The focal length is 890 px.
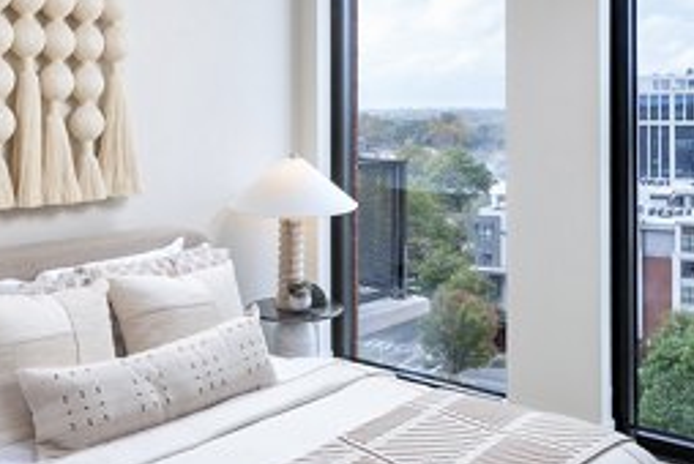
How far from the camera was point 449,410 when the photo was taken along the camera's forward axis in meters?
2.62

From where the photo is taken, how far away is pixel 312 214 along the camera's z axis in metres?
3.72

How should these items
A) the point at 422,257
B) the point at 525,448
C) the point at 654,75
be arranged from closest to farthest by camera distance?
the point at 525,448
the point at 654,75
the point at 422,257

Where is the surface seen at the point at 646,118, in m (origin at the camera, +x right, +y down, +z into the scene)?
(1.18, -0.44, 3.58)

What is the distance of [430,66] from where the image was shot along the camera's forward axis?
4219 mm

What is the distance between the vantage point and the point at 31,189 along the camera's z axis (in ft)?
10.6

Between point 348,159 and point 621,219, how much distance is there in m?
1.41

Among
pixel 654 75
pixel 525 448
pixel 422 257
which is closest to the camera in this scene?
pixel 525 448

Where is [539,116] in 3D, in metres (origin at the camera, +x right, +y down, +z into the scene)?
(0.78, -0.46, 3.69)

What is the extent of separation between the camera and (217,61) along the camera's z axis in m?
4.04

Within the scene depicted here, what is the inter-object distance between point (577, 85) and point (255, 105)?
4.88 feet

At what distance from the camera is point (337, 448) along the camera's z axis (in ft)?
7.65

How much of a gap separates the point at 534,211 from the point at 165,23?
1.71m

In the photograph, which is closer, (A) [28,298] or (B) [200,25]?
(A) [28,298]

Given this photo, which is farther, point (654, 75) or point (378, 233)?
point (378, 233)

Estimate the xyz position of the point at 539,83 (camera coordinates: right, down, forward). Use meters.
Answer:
(0.78, -0.59, 3.68)

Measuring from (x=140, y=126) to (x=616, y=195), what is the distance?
6.38ft

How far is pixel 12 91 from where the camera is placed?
126 inches

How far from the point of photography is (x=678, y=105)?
11.4 feet

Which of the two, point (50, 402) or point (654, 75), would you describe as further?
point (654, 75)

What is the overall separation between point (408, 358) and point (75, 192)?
5.95 feet

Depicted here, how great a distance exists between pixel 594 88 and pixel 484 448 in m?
1.77

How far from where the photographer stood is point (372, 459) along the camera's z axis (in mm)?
2250
